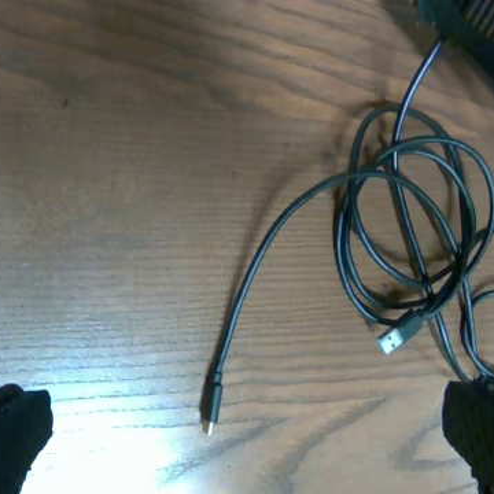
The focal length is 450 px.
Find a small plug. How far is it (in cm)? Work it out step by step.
Location: (409, 324)
Endpoints: (383, 349), (419, 314)
Span in pixels = √((419 − 383)² + (349 − 314)²) = 50 px
Physical span ≈ 3.4 cm
Distance from the camera = focal length × physical span ÷ span in pixels = 450 × 3.4 ÷ 50 = 30.6 cm
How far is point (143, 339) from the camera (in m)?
0.23
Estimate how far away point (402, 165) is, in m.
0.30
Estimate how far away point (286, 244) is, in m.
0.27
